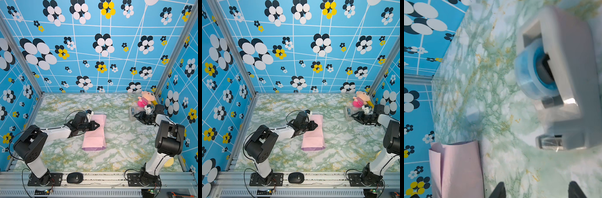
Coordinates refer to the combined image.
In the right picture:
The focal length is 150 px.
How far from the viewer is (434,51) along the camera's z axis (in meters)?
0.692

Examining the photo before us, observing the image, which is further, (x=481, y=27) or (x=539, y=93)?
(x=481, y=27)

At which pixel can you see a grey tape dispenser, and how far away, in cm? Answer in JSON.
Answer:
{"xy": [571, 70], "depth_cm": 10.1}

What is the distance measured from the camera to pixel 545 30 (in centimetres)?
10.8

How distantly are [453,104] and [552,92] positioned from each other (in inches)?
18.38

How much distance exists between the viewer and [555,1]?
160 millimetres

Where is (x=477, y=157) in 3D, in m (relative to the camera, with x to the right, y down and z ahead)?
(-0.051, 0.120, 0.329)

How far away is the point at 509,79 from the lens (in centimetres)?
24.2

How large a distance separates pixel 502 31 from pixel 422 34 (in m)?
0.434

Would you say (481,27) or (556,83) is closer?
(556,83)

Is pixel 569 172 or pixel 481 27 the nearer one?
pixel 569 172

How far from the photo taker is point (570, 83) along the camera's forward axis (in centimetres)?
10.1

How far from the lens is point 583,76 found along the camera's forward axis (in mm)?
106

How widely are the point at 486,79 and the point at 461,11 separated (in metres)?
0.268

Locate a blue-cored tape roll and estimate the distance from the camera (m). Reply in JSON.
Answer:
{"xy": [528, 75], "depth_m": 0.108}

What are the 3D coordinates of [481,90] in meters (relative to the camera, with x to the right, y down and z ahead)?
(-0.040, -0.016, 0.332)

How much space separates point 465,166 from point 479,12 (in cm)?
30.3

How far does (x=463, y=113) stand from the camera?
442 millimetres

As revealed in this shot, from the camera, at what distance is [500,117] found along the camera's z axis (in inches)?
10.45
